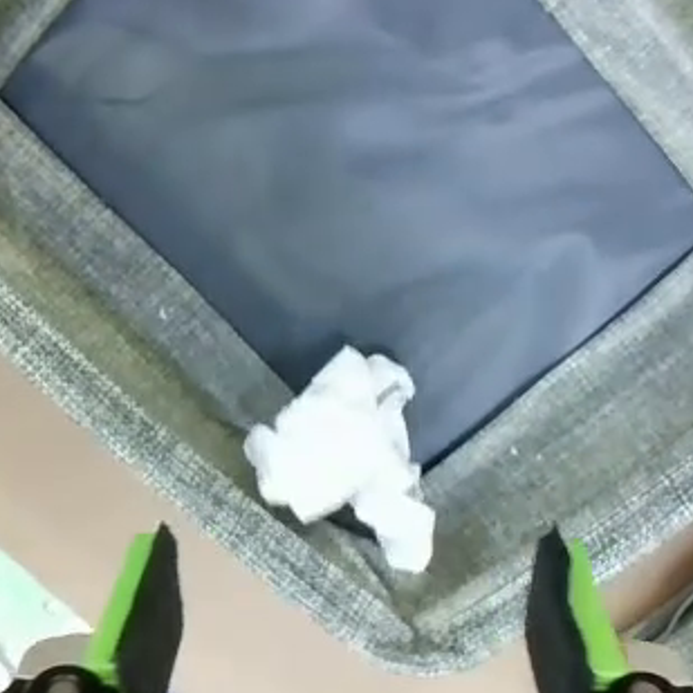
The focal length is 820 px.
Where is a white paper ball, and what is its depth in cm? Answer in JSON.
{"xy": [344, 460], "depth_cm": 26.7}
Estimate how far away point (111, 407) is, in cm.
23.9
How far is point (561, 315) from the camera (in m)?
0.284
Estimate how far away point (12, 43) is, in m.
0.252
